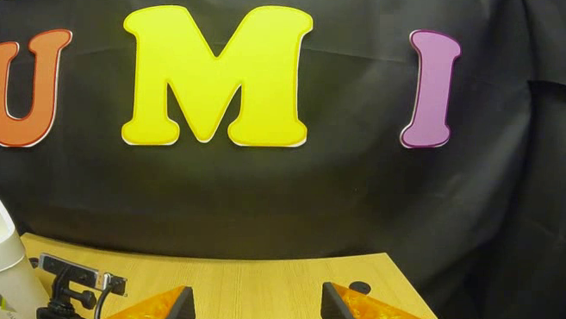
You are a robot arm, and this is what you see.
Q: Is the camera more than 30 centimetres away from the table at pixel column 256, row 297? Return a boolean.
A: true
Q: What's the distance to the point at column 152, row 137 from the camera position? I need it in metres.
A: Around 0.488 metres.
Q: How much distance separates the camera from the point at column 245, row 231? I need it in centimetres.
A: Its depth is about 60.8 centimetres.
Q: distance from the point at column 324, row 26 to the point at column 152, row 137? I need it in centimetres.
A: Around 41.5 centimetres, point to point.
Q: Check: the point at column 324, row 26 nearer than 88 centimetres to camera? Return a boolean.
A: true
